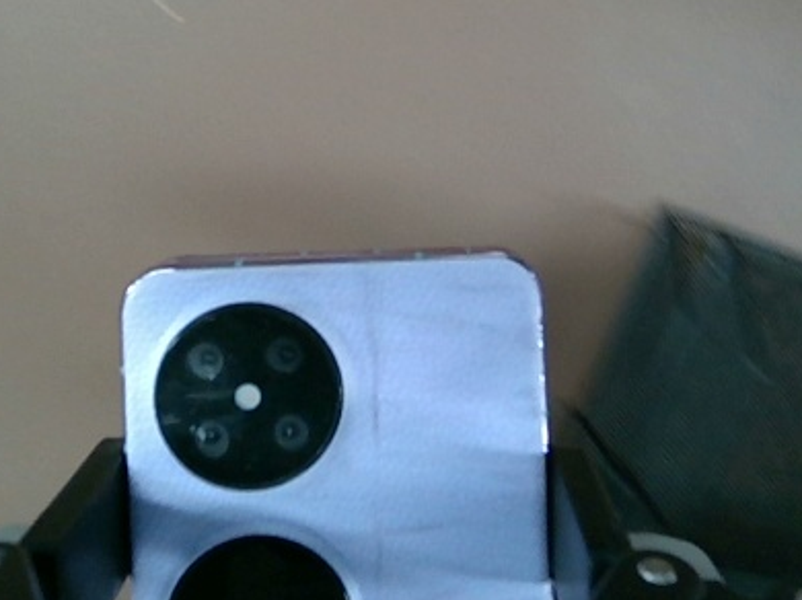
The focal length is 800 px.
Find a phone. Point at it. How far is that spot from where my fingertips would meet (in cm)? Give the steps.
Where the fingertips would meet: at (351, 473), depth ≈ 16.4 cm
Phone: at (338, 428), depth ≈ 14.3 cm
Forward = object depth − fingertip depth = 14.3 − 16.4 = -2.1 cm
Right of the fingertips ≈ -0.1 cm
Down from the fingertips ≈ -1.6 cm
Straight-line distance = √(forward² + right² + down²) = √((-2.1)² + (-0.1)² + (-1.6)²) = 2.6 cm
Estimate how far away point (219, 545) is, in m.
0.140
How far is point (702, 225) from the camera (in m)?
0.481
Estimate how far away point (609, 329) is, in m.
0.482
